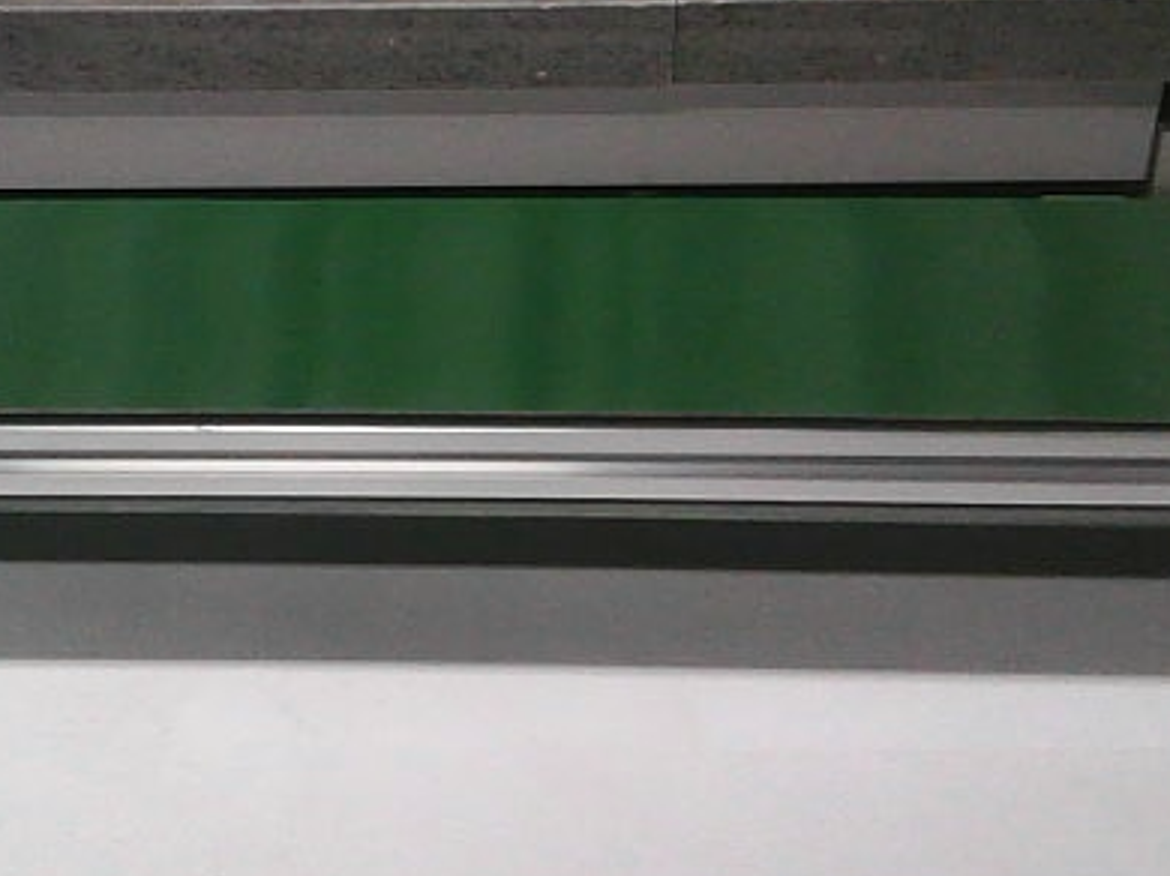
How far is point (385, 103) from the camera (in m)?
0.68
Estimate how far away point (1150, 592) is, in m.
0.40
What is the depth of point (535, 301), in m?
0.42
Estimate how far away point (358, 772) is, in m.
0.34
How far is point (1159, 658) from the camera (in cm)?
37.2
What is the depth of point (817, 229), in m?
0.46
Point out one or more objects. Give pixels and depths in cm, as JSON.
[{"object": "green conveyor belt", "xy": [811, 310], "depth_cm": 40.5}]
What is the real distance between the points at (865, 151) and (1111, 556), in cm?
30.4
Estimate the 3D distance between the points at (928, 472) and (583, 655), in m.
0.10
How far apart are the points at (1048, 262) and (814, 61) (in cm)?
23.6
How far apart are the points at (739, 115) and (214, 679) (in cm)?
40.5
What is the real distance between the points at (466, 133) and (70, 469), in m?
0.36
